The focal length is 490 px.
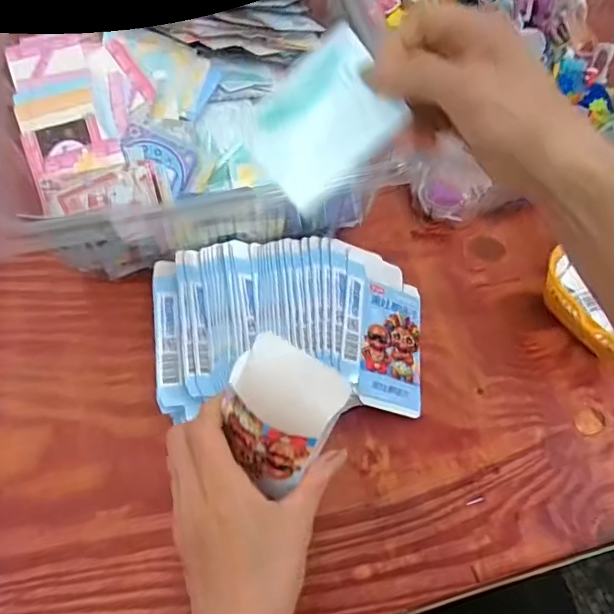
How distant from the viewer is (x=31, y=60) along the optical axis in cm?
43.0

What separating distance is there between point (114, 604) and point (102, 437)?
0.409ft

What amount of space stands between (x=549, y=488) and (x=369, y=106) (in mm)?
343

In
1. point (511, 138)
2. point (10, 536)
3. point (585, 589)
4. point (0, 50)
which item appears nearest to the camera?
point (511, 138)

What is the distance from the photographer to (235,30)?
464 mm

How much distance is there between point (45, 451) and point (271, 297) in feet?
0.736

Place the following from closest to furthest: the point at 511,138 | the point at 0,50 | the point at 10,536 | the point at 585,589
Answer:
the point at 511,138 < the point at 10,536 < the point at 0,50 < the point at 585,589

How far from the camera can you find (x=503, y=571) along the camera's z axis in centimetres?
38.5

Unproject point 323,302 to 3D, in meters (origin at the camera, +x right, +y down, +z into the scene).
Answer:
(0.015, -0.004, 0.436)

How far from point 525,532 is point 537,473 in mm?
49

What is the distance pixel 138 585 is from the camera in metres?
0.370

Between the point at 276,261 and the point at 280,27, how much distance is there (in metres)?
0.240

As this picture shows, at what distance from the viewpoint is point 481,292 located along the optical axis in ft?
1.653

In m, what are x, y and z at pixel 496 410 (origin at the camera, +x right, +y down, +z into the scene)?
(0.169, 0.092, 0.440)

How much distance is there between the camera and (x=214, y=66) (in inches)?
18.25

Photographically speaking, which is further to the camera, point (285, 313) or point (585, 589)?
point (585, 589)

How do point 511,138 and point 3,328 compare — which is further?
point 3,328

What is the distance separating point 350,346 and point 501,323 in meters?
0.163

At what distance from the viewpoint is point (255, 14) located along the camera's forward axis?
48.1 centimetres

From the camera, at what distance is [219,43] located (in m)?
0.458

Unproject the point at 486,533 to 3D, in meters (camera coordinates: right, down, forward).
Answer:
(0.145, 0.182, 0.397)

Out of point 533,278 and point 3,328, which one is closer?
point 3,328

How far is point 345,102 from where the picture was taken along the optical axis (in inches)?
11.03
